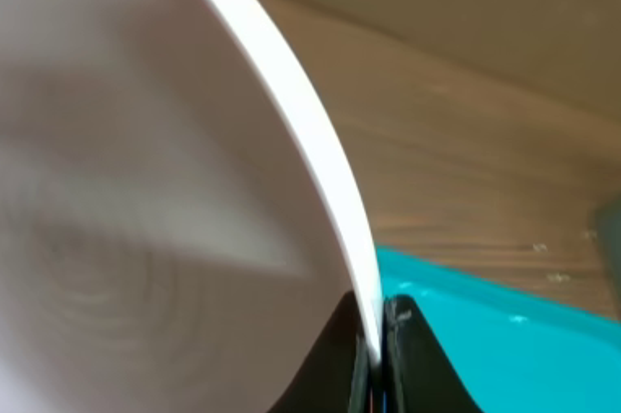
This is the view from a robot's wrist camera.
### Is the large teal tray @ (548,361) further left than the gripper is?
No

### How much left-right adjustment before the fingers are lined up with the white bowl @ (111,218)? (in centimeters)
left 6.3

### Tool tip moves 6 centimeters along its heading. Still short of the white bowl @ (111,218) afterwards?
No

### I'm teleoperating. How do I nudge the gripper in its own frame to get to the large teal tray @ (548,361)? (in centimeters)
right 14.8, down 30.8, forward 24.9

